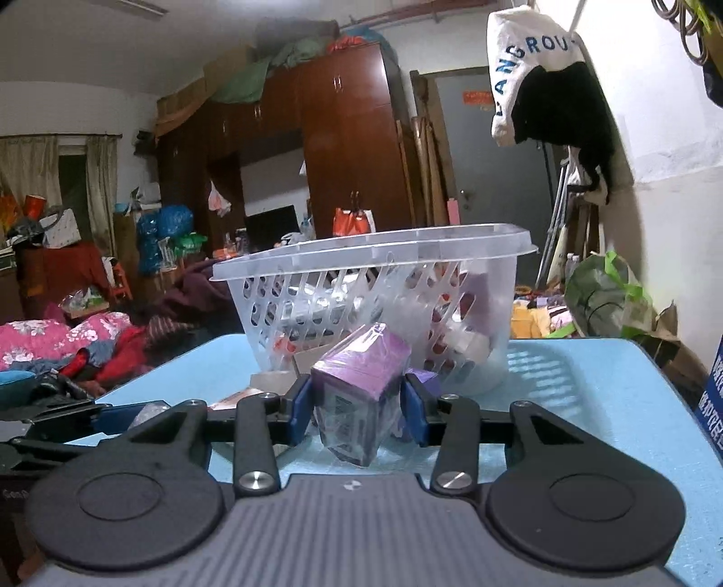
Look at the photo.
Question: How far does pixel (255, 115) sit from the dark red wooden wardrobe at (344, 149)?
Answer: 0.97 m

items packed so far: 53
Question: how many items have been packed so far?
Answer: 53 items

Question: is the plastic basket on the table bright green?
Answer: no, it's clear/whitish

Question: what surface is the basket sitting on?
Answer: It's on a light blue tabletop.

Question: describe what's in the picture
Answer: A black gripper holds a small purple-topped package in front of a translucent plastic basket, with a cluttered room behind it.

